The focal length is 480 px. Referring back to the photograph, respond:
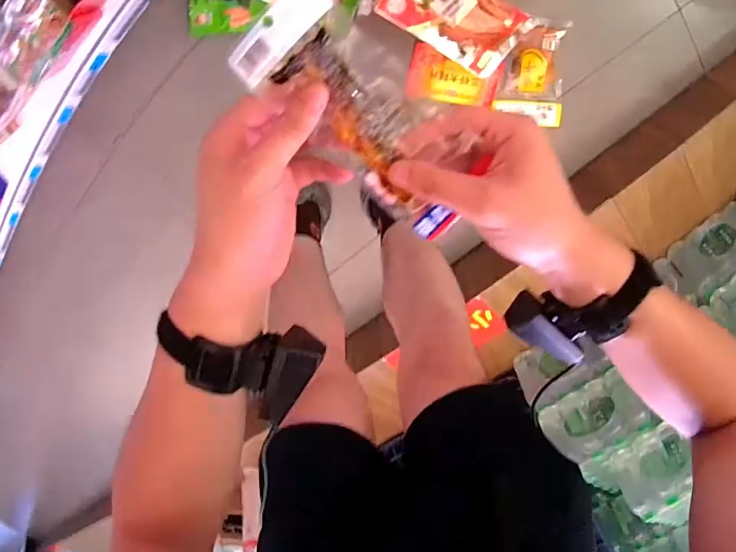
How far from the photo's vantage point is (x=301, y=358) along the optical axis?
31.0 cm

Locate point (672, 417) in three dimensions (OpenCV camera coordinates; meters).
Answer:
(0.246, 0.126, 0.323)

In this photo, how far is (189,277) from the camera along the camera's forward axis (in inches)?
11.14

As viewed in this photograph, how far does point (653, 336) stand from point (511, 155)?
170mm

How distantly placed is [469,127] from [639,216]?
2.964 feet

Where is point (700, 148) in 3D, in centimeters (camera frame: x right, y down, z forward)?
(76.1, -28.1, 86.7)

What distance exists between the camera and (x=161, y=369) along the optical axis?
294 mm

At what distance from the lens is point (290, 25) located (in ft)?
0.81

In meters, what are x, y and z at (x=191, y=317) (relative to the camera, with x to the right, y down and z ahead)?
(-0.113, 0.028, 0.287)

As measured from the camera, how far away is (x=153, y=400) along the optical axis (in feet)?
0.96

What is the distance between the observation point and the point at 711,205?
3.220 feet

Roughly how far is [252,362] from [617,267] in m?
0.25

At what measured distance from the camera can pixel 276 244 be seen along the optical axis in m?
0.29

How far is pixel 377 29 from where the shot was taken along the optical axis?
1.46 meters

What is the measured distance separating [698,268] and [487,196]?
1.00 meters

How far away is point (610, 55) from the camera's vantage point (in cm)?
86.1
